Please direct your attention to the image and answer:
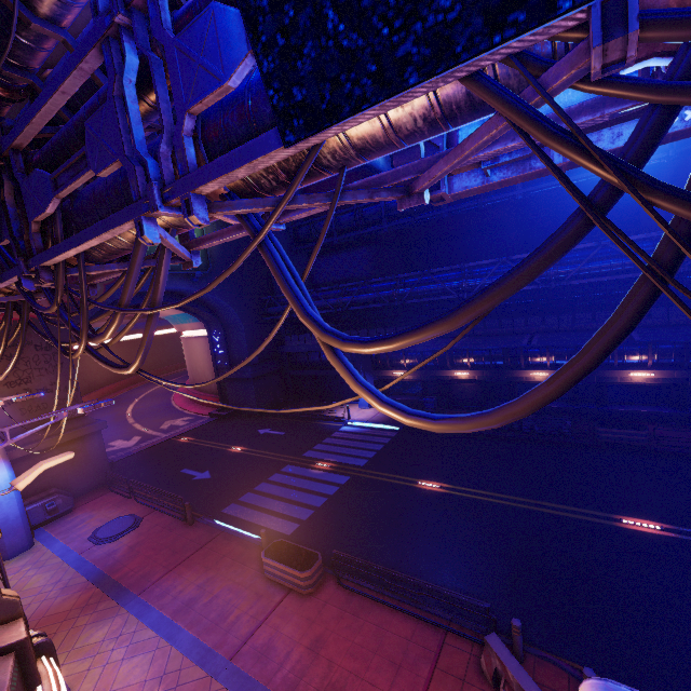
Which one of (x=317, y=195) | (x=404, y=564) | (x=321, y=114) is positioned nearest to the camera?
(x=321, y=114)

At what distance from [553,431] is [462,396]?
727cm

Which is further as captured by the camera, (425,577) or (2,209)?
(425,577)

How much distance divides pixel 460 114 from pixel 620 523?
15.9 m

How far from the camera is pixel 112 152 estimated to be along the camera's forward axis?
15.3 ft

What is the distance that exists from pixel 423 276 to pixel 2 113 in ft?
73.1

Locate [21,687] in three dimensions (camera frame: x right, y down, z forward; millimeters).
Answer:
(-4138, 4358, 4406)

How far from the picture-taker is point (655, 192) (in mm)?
2037

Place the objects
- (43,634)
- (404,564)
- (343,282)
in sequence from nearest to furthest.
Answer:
(43,634) < (404,564) < (343,282)

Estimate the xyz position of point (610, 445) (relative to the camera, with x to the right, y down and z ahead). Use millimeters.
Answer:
(13881, 5230, 18094)

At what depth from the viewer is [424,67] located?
233 centimetres

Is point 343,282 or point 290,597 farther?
point 343,282

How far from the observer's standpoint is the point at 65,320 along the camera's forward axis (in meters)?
8.34

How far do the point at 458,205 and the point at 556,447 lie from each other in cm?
1803

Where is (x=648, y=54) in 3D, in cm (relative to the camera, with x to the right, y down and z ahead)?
(227, -218, 259)

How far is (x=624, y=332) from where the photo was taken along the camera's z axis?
2.82 m

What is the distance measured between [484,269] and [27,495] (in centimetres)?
2968

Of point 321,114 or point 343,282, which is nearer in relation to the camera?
point 321,114

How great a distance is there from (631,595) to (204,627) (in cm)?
1269

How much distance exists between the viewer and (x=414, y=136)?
3588mm

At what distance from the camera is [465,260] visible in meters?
34.4

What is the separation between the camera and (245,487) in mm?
19219

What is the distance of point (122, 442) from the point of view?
29.9 metres
